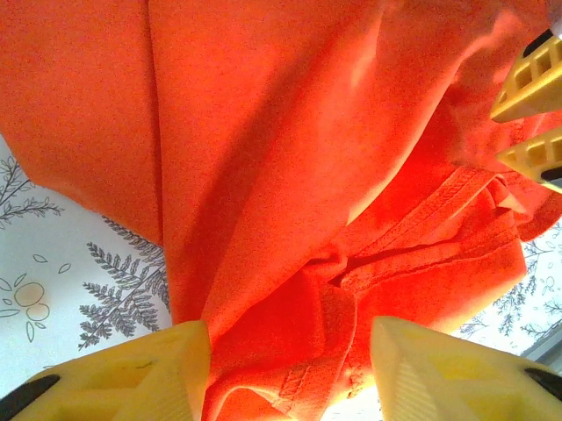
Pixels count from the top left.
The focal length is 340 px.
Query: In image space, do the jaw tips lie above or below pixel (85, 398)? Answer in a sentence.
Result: In the frame, the jaw tips are above pixel (85, 398).
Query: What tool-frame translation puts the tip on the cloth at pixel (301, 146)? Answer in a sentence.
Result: 0.3 inches to the right, 0.9 inches up and 4.2 inches forward to get there.
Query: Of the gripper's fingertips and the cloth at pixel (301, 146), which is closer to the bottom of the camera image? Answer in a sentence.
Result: The gripper's fingertips are nearer the bottom of the camera image than the cloth at pixel (301, 146).
